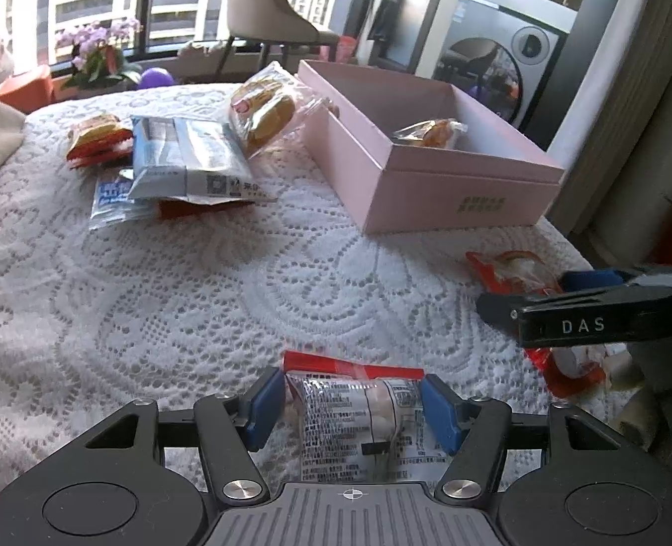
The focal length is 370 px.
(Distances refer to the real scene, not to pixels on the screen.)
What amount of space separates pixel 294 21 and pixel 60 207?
1559mm

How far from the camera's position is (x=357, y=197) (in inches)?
9.84

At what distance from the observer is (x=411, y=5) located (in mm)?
1718

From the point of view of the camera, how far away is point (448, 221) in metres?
0.274

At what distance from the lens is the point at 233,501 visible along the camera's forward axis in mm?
57

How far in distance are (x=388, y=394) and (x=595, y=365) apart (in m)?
0.158

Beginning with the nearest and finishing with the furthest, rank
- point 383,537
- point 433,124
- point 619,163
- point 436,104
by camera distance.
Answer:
1. point 383,537
2. point 433,124
3. point 436,104
4. point 619,163

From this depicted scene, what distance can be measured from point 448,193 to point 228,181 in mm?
149

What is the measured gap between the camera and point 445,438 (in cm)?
10.1

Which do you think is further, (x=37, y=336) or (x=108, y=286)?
(x=108, y=286)

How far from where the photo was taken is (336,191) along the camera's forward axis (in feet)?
0.910

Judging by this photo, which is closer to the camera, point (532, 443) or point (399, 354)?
point (532, 443)

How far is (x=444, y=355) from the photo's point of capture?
194 mm

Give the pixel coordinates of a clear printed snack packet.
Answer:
(360,421)

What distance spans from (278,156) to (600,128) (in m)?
0.936

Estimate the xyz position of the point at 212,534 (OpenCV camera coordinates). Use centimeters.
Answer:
(-2.1, 4.2, 4.7)

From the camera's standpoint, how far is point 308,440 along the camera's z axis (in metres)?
0.125

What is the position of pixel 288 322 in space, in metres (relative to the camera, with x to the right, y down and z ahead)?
(-0.024, 0.025, 0.187)
